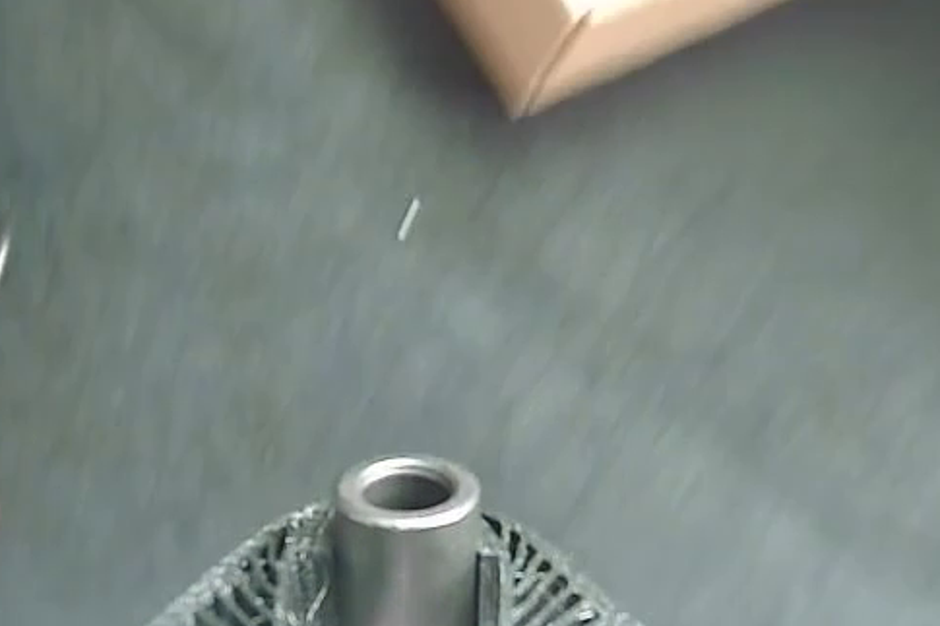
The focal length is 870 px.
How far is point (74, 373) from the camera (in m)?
0.168
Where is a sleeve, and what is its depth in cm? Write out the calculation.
Position in the image: (400, 609)
Endpoints: (332, 602), (477, 602)
Size in the image = 477 - 332 = 145 px
Actual size ≈ 2.0 cm
Depth = focal length · actual size / size in the image = 870 · 2.0 / 145 = 12.0 cm
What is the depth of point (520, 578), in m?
0.114
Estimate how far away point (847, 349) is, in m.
0.218
